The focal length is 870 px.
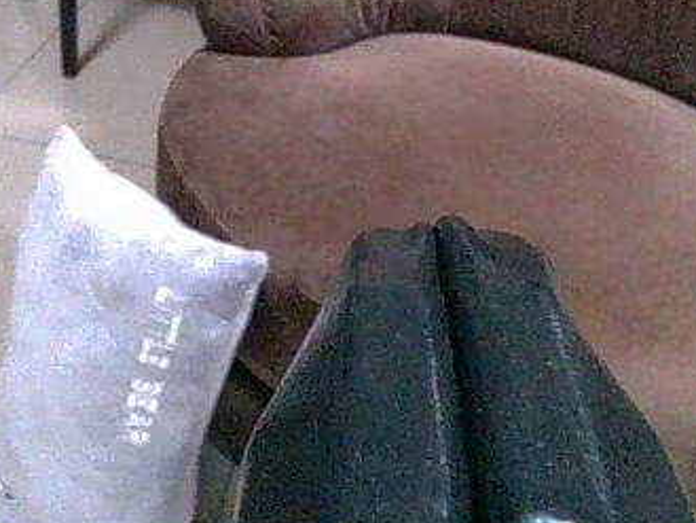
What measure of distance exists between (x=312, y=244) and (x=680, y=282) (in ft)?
0.94

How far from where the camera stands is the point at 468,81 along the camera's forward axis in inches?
33.85

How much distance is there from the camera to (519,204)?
2.315ft

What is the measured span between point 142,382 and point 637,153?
486mm

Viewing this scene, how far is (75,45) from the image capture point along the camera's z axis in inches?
55.44

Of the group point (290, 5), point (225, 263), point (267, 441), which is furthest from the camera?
point (290, 5)

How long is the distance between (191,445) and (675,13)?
2.186ft

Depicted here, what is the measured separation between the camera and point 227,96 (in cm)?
80.6

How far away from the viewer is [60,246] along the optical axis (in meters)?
0.69

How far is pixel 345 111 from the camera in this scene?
77.8 cm

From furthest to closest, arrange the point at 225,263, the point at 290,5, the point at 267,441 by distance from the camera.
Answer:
the point at 290,5
the point at 225,263
the point at 267,441

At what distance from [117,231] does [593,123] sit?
1.509ft

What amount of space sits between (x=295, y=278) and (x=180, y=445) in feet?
0.57

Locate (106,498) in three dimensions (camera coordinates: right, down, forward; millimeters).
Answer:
(-195, 191, 727)

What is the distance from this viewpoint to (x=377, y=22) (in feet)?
3.08

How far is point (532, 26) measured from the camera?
0.97m

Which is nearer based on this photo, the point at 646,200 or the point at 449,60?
the point at 646,200

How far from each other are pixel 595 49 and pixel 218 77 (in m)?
0.43

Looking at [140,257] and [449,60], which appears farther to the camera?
[449,60]

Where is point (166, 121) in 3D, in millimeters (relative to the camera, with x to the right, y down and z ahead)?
(-170, -131, 806)

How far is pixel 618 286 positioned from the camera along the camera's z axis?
2.173 ft

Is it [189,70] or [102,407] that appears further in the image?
[189,70]

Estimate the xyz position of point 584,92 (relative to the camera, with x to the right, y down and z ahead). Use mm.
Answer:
(248, -177, 889)
